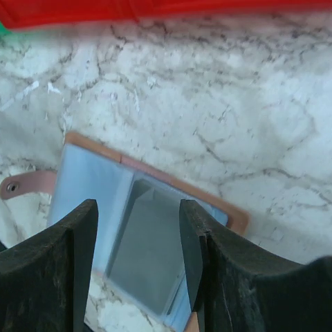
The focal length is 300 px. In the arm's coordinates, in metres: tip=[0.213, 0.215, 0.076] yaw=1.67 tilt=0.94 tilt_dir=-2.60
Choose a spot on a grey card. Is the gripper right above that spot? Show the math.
Grey card: at (147, 243)
Where the gripper would land: (189, 189)
Gap right in the image: about -0.029 m
Gap up in the image: about -0.039 m
Image right, in the arm's axes = (cos(yaw), sin(yaw)) = (cos(1.67), sin(1.67)) = (-0.099, 0.995)
Image up, in the arm's axes = (-sin(yaw), cos(yaw)) = (-0.995, -0.099)
Move = gap right * image right + gap up * image up = -0.029 * (-0.099, 0.995) + (-0.039) * (-0.995, -0.099) = (0.042, -0.025) m
Goal = tip + move = (0.213, 0.215) + (0.042, -0.025) = (0.255, 0.190) m
Distance to move = sqrt(0.042^2 + (-0.025)^2) = 0.049 m
Lined up (within 0.02 m)? 0.049 >= 0.02, so no
